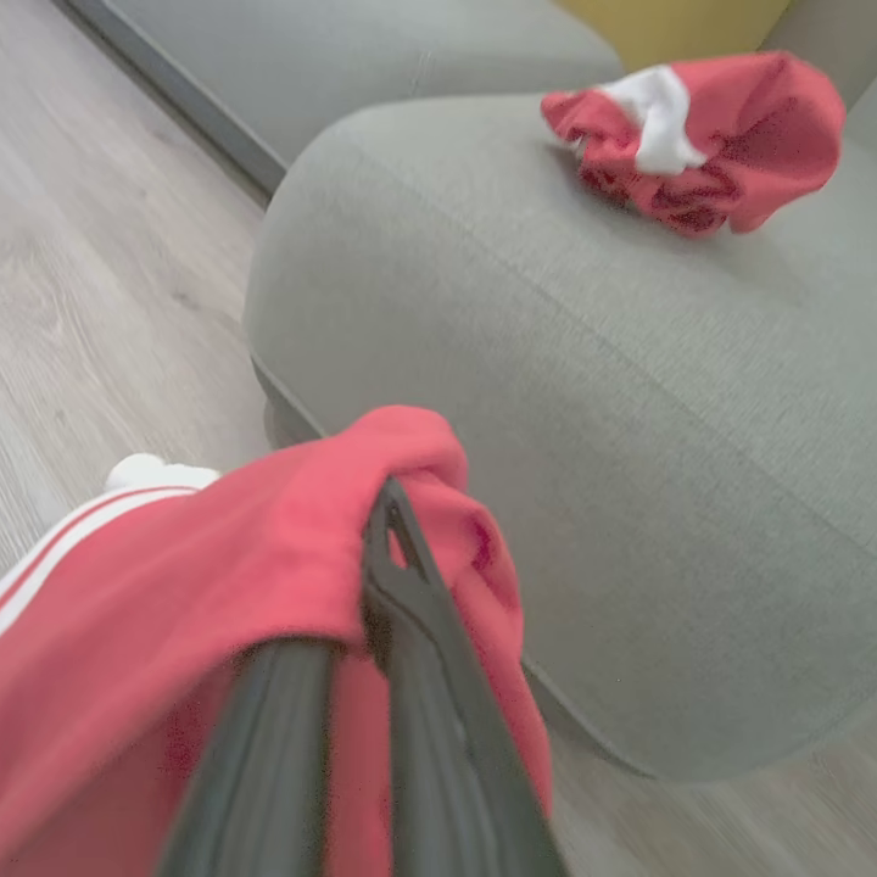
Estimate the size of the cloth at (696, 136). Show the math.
True size ~ 10.9 cm
Endpoints: (687, 62), (708, 234)
Apparent size = sqrt((708 - 687)**2 + (234 - 62)**2) = 173 px
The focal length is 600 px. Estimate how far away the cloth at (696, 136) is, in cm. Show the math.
Distance from the camera = focal length * true size / apparent size = 600 * 10.9 / 173 = 37.8 cm
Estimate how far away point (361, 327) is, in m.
0.455
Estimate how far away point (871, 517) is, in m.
0.317
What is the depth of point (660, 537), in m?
0.347
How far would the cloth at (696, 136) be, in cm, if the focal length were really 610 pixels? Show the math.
Distance from the camera = focal length * true size / apparent size = 610 * 10.9 / 173 = 38.4 cm
